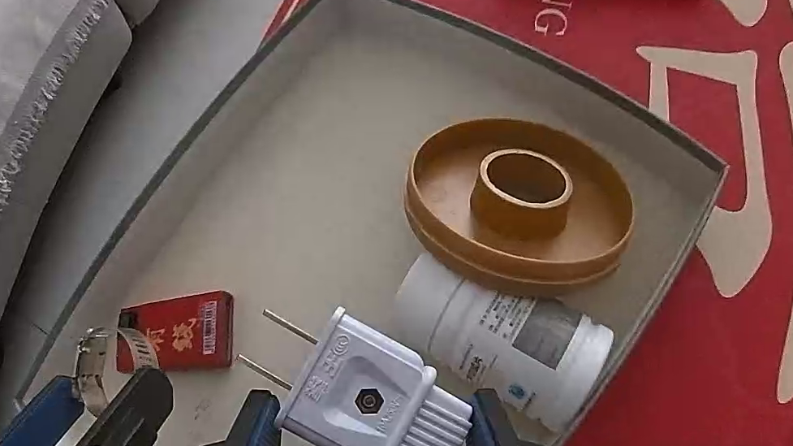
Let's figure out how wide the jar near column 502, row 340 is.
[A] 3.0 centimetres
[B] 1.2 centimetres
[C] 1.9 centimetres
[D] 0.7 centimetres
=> A
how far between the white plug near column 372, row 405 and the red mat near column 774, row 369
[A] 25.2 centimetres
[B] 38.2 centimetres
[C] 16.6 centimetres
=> C
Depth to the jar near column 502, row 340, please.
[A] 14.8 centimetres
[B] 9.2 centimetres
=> A
